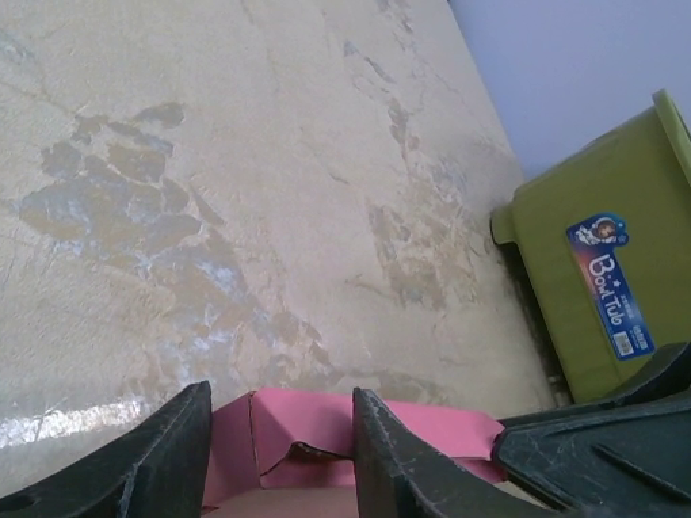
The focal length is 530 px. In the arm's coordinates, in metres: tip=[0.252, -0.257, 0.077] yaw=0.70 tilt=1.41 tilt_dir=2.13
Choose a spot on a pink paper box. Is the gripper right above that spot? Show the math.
Pink paper box: at (279, 475)
Where the gripper would land: (281, 403)
Gap right in the image ≈ 0.000 m
Gap up in the image ≈ -0.019 m
Image right, in the arm's axes = (cos(yaw), sin(yaw)) = (cos(0.70), sin(0.70)) = (0.765, 0.644)
Image up, in the arm's axes = (-sin(yaw), cos(yaw)) = (-0.644, 0.765)
Move = gap right × image right + gap up × image up = 0.000 × (0.765, 0.644) + (-0.019) × (-0.644, 0.765) = (0.012, -0.015) m
New position = tip + move = (0.252, -0.257) + (0.012, -0.015) = (0.264, -0.272) m
Length of the move = √(0.012² + (-0.015)²) = 0.019 m
Lined up (within 0.02 m)? 0.019 < 0.02, so yes
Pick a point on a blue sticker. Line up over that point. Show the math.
Blue sticker: at (595, 237)
Where the gripper would land: (281, 403)
Gap right in the image ≈ 0.325 m
Gap up in the image ≈ 0.221 m
Image right, in the arm's axes = (cos(yaw), sin(yaw)) = (cos(0.70), sin(0.70)) = (0.765, 0.644)
Image up, in the arm's axes = (-sin(yaw), cos(yaw)) = (-0.644, 0.765)
Move = gap right × image right + gap up × image up = 0.325 × (0.765, 0.644) + 0.221 × (-0.644, 0.765) = (0.106, 0.378) m
New position = tip + move = (0.252, -0.257) + (0.106, 0.378) = (0.358, 0.121) m
Length of the move = √(0.106² + 0.378²) = 0.393 m
Lined up already (within 0.02 m)? 0.393 ≥ 0.02, so no
